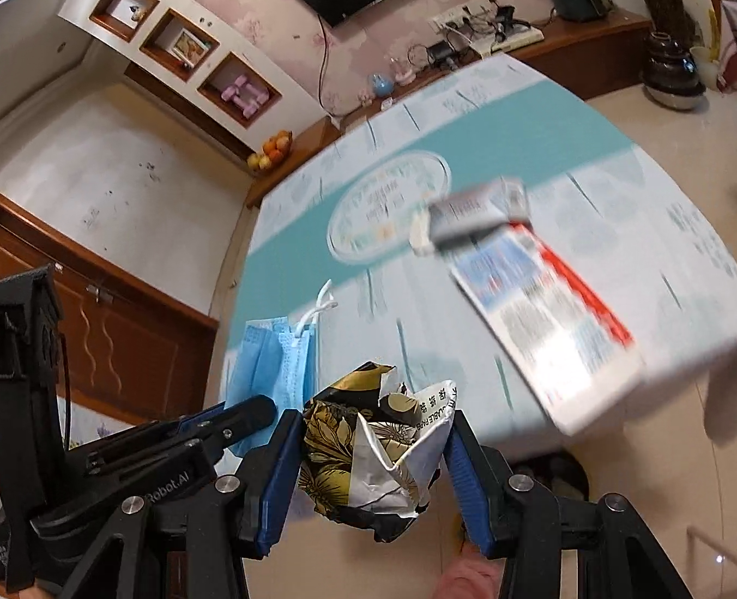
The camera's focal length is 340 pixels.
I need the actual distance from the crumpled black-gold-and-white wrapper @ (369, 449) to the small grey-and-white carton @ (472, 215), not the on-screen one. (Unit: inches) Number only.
11.1
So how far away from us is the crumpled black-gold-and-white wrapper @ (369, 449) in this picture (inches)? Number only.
3.7
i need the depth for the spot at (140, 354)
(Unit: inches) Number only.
82.6
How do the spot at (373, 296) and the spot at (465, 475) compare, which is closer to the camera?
spot at (465, 475)
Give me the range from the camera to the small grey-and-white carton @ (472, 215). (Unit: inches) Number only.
12.7
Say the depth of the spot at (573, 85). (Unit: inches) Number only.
48.1
